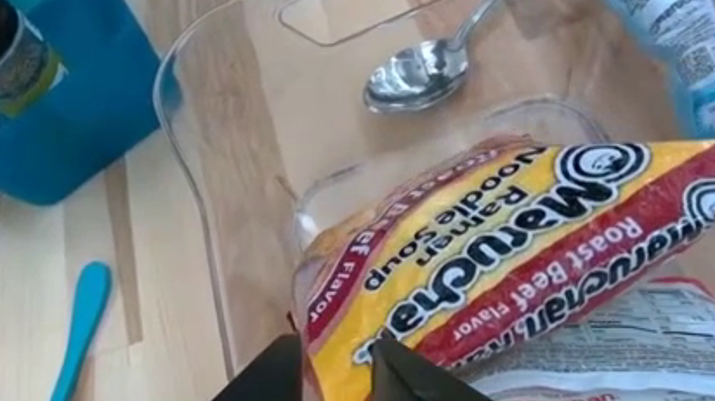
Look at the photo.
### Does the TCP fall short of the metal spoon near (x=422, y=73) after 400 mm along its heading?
no

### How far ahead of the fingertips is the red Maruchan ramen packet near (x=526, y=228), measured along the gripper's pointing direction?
5.3 cm

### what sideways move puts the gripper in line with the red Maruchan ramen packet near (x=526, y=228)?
5.5 cm to the right

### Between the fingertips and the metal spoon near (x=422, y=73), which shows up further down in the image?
the fingertips

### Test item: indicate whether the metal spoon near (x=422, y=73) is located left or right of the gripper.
right

